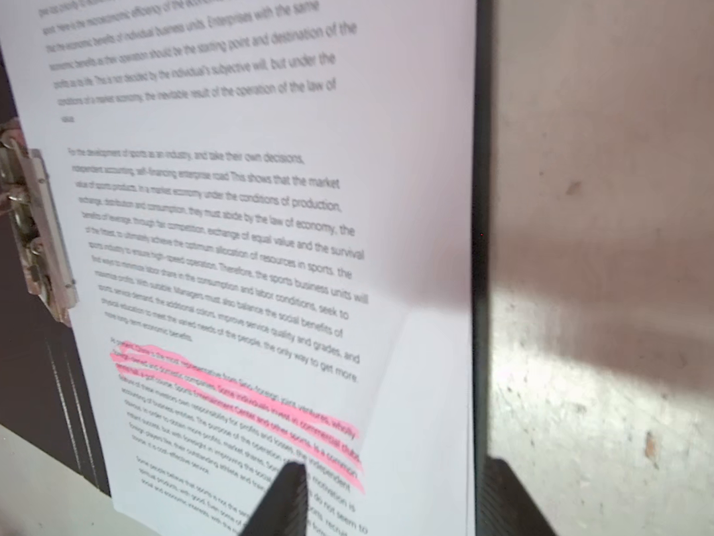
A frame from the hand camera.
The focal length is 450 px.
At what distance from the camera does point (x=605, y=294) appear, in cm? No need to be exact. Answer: 10 centimetres
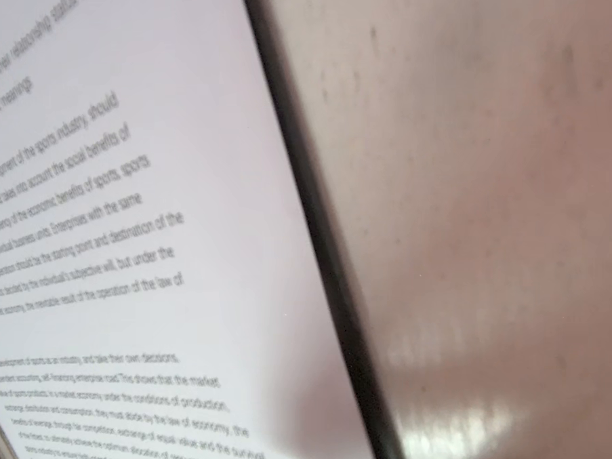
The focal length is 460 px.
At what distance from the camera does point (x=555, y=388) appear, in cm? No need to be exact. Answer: 7 centimetres
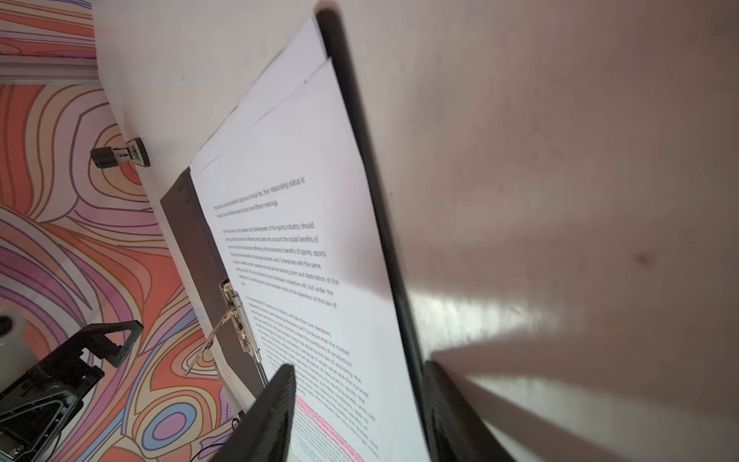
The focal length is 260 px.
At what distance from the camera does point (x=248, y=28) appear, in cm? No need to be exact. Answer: 11 centimetres
